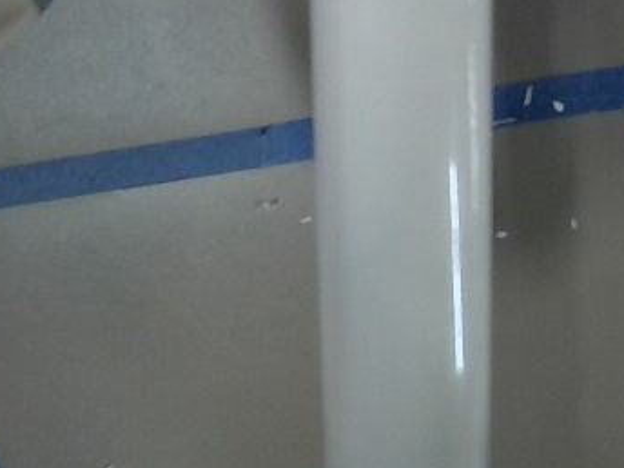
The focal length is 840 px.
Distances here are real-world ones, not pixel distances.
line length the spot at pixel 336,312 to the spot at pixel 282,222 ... 3.3 inches
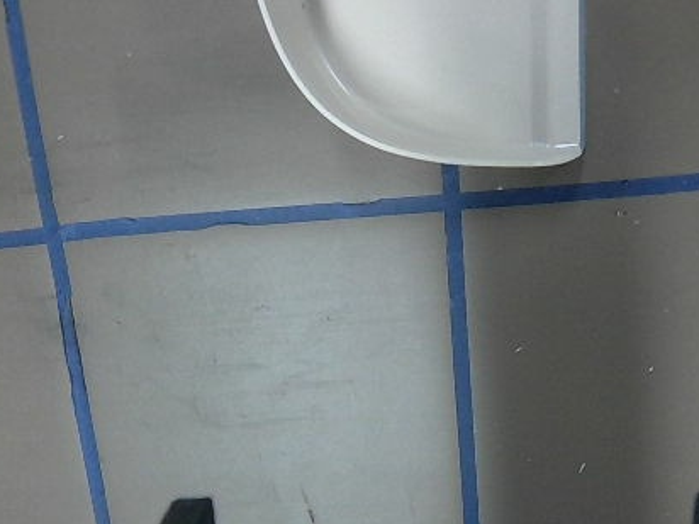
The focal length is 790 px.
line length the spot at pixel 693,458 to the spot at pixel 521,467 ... 4.1 inches
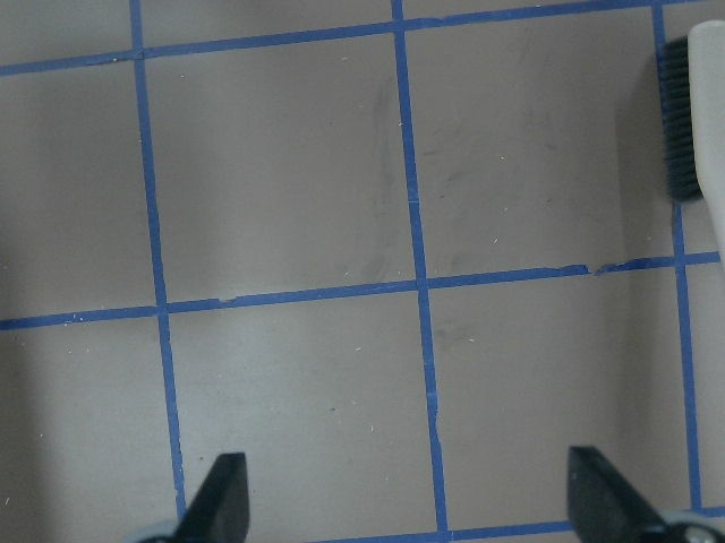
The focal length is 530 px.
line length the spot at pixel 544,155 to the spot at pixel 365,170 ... 6.5 inches
